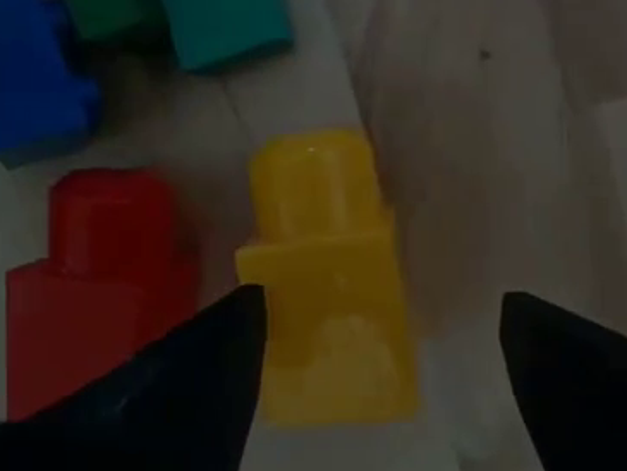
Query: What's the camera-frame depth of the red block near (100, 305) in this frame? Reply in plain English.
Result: It's about 0.113m away.
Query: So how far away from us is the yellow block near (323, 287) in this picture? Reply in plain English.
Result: It's 0.106m away.
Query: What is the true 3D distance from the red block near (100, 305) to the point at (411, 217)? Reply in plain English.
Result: I'd say 0.070m.
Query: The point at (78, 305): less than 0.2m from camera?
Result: yes
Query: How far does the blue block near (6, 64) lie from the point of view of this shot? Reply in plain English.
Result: The blue block near (6, 64) sits about 0.106m away.
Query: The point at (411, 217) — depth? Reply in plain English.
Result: It's about 0.131m away.
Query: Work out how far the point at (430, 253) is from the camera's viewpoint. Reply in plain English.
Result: Looks like 0.132m.
